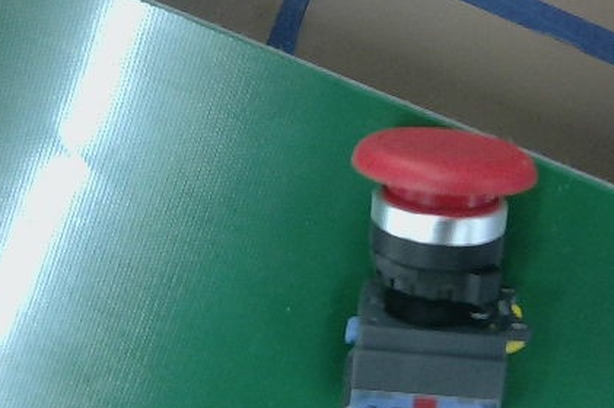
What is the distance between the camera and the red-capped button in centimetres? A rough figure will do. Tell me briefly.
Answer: In camera coordinates, the red-capped button has a depth of 14 cm.
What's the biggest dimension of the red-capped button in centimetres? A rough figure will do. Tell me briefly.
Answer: Based on the photo, the length of the red-capped button is estimated at 4 cm.
